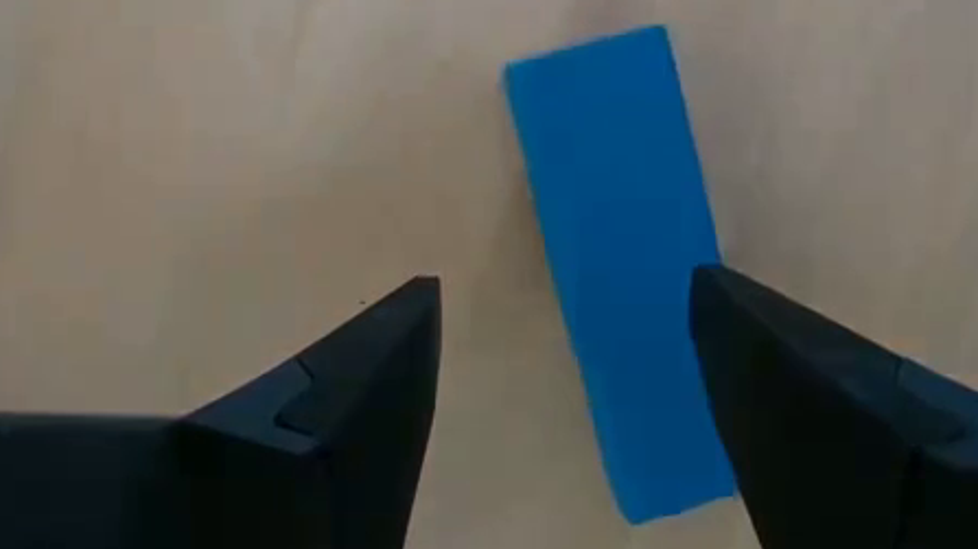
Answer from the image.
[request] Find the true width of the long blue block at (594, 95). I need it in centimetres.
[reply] 3.0 cm.
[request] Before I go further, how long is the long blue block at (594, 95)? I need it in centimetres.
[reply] 8.8 cm.
